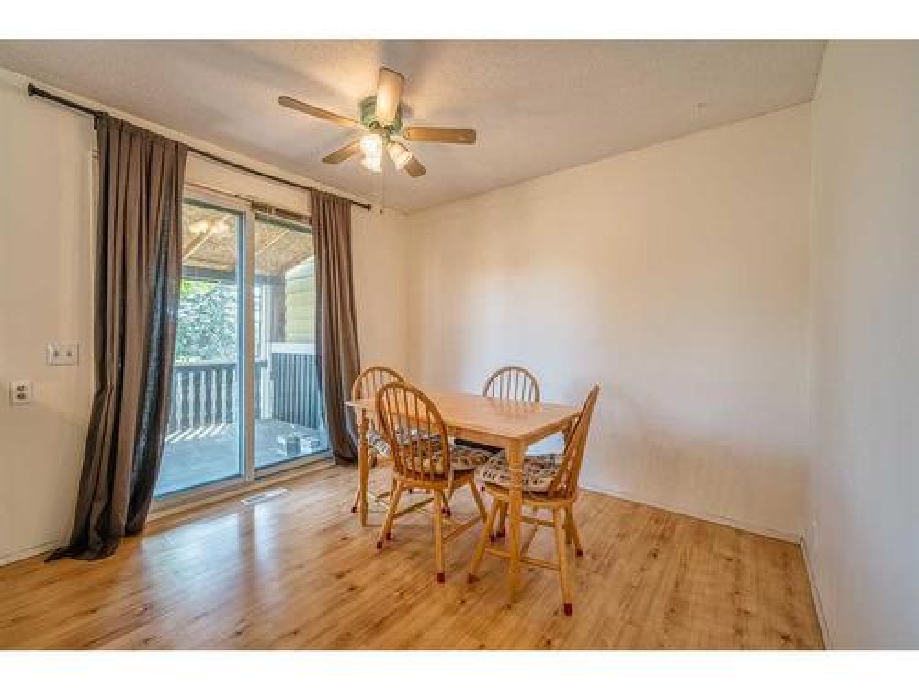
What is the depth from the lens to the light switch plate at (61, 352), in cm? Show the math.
Edge pixels: (46, 354), (78, 354)
Actual size parallel to the image plane ≈ 17.2 cm
Apparent size = 78 − 46 = 32 px
Focal length ≈ 410 px
Depth = focal length × actual size / apparent size = 410 × 17.2 / 32 = 220.4 cm
